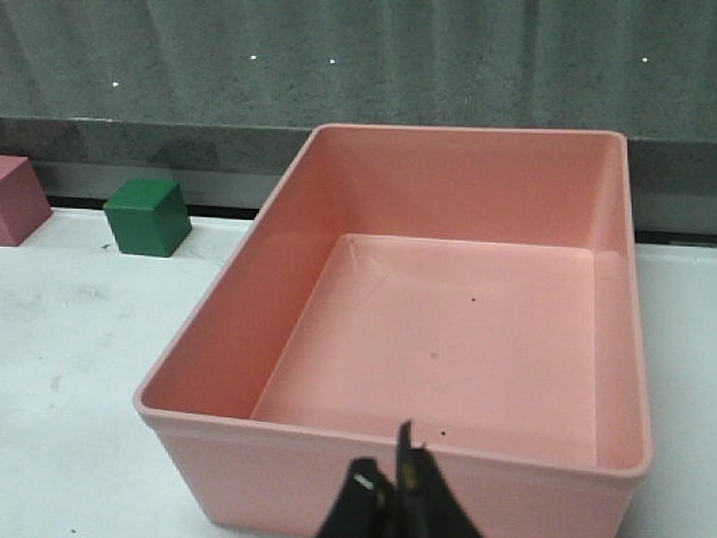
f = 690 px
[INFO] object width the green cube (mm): 68
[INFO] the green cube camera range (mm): 585
